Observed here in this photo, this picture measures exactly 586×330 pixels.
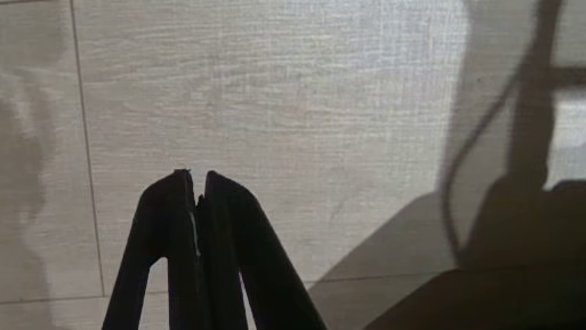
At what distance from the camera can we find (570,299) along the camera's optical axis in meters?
0.549

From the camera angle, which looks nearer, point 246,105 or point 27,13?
point 27,13

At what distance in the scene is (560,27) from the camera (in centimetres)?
48.1

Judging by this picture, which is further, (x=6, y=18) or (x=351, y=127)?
(x=351, y=127)

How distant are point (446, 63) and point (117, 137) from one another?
20.0 cm

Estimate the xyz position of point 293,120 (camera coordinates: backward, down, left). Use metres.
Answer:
(-0.467, -0.027, 0.002)

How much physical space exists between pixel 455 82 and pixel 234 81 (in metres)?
0.131

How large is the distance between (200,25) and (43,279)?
0.193 metres

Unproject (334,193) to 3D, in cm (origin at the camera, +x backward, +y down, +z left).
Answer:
(-48.8, 1.8, -2.4)

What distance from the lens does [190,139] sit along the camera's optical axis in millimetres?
458

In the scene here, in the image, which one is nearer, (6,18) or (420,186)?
(6,18)

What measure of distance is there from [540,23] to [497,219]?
0.406ft

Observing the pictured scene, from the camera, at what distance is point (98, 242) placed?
46.9cm

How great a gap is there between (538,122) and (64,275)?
31.1 centimetres

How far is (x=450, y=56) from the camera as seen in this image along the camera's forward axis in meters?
0.473

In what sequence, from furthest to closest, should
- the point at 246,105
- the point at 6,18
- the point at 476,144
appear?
the point at 476,144, the point at 246,105, the point at 6,18

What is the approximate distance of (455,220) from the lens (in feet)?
1.679

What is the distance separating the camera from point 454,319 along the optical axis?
53.8 centimetres

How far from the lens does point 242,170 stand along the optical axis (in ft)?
1.548

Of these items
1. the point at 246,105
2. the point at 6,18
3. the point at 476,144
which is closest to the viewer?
the point at 6,18

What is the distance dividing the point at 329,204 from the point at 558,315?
0.185 meters

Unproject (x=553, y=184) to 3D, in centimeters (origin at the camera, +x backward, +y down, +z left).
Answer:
(-51.6, 1.4, -16.0)

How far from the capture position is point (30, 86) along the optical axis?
16.85 inches
